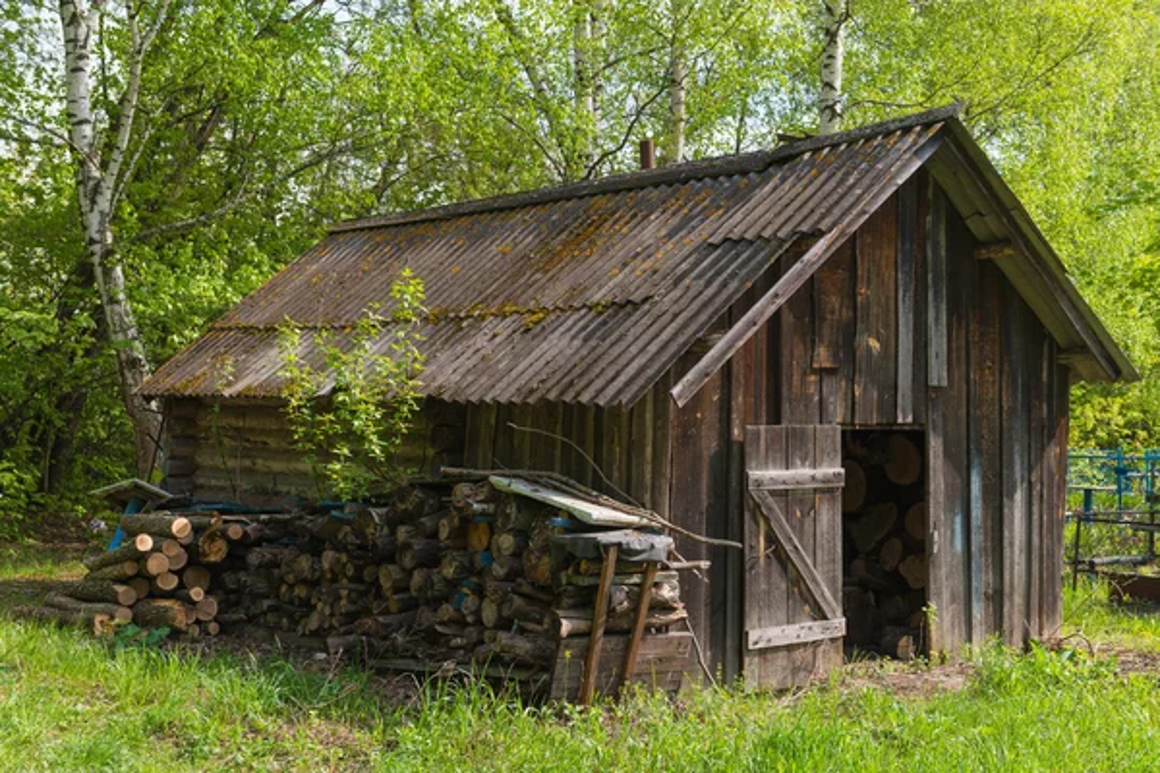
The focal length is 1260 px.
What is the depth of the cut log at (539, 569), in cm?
840.6
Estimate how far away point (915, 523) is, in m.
11.48
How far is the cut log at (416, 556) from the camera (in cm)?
945.3
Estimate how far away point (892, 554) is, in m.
11.85
